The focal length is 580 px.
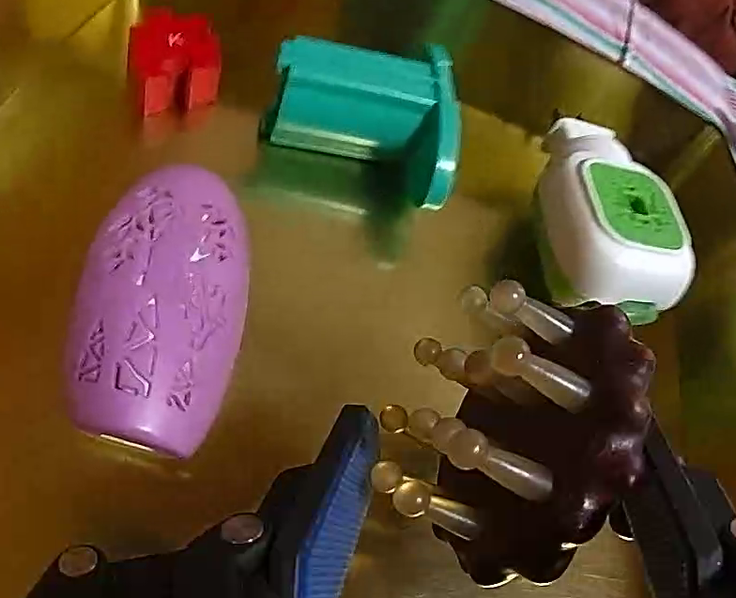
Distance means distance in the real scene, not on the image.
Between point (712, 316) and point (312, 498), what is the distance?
0.546 feet

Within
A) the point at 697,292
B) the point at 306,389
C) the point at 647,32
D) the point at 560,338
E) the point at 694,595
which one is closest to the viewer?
the point at 694,595

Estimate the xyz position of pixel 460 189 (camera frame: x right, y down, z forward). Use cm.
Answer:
(3.3, -4.0, 20.7)

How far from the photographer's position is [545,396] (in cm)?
9.8

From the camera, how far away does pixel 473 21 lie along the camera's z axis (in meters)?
0.204

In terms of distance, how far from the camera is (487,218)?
204 mm

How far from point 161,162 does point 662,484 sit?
6.48 inches

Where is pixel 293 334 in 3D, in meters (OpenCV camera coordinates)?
(-0.021, 0.010, 0.160)

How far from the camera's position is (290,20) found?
21.7 centimetres

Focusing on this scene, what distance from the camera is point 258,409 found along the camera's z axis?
5.77 inches

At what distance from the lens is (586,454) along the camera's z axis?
0.088 m

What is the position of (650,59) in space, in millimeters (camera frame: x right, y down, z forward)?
(185, -163, 330)

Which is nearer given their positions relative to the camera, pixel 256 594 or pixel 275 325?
pixel 256 594

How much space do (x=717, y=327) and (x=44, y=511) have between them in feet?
0.711

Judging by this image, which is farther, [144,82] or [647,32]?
[647,32]

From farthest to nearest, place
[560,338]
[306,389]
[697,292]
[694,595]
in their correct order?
[697,292] > [306,389] > [560,338] > [694,595]

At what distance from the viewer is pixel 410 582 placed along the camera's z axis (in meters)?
0.134

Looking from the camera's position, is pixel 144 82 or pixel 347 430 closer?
pixel 347 430

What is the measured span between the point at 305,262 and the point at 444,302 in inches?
1.77

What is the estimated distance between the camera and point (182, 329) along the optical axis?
0.121 metres

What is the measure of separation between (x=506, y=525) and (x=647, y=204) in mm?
126

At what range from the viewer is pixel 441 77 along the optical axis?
17.9 centimetres

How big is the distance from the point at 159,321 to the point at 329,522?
0.193 feet
